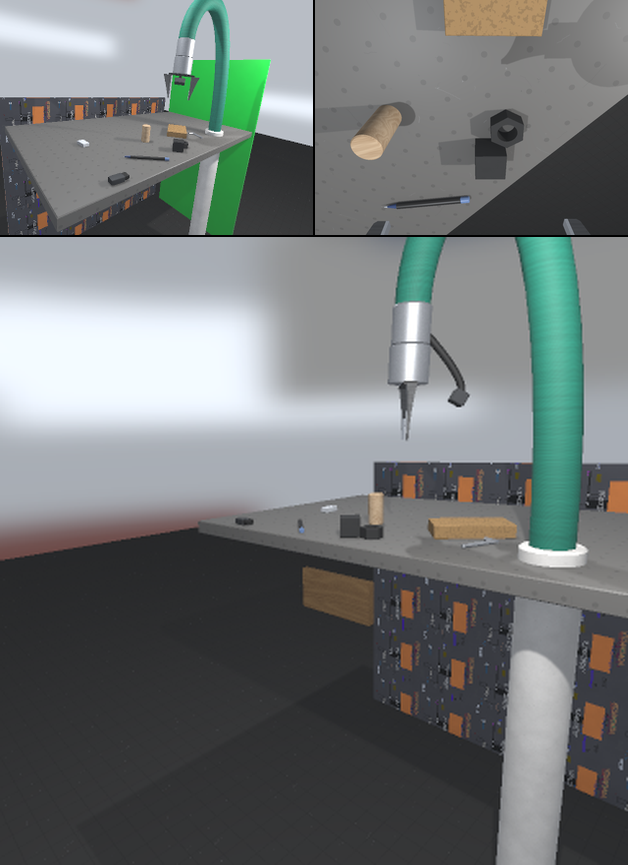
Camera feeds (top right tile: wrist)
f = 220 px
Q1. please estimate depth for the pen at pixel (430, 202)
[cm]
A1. 34.6cm

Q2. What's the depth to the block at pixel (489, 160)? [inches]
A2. 10.1in

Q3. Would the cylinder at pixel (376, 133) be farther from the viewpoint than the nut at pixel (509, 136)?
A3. Nope

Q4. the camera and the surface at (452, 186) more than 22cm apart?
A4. Yep

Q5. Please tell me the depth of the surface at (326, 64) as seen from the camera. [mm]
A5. 242mm

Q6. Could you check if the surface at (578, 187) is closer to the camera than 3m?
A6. Yep

